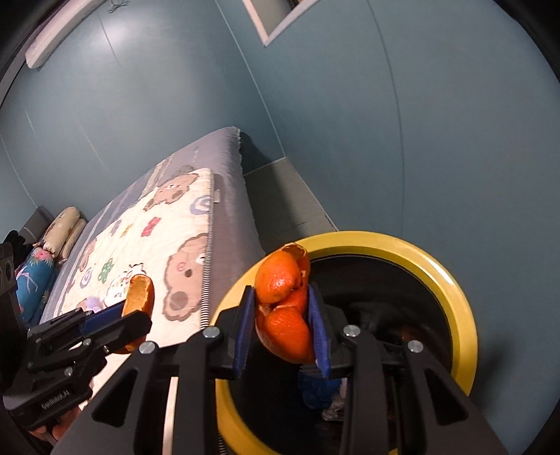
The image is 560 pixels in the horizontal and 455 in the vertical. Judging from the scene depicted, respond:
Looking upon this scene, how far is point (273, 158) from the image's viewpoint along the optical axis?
174.1 centimetres

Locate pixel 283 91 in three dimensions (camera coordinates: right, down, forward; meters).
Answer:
(0.015, -0.629, 0.770)

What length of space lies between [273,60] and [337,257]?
823mm

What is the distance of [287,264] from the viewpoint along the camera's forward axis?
11.7cm

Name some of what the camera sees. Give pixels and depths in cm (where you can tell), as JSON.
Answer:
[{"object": "bed", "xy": [230, 196], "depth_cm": 64.0}, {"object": "bin", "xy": [458, 314]}]

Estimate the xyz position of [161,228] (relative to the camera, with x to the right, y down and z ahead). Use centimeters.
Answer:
(-30.6, -2.5, 50.0)

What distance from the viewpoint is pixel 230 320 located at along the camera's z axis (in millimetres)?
89

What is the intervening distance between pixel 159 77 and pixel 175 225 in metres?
1.45

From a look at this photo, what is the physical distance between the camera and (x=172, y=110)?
1.28 meters

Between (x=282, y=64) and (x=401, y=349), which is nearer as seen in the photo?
(x=401, y=349)

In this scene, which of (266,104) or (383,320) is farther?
(266,104)

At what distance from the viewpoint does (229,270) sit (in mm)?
397

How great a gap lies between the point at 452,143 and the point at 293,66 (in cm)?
54.5

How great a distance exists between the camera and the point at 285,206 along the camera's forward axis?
127.2 cm

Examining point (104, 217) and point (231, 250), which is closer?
point (231, 250)

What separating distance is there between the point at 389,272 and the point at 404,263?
0.03 metres

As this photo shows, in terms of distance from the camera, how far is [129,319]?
0.10 metres

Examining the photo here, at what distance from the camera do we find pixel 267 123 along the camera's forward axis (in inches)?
60.43
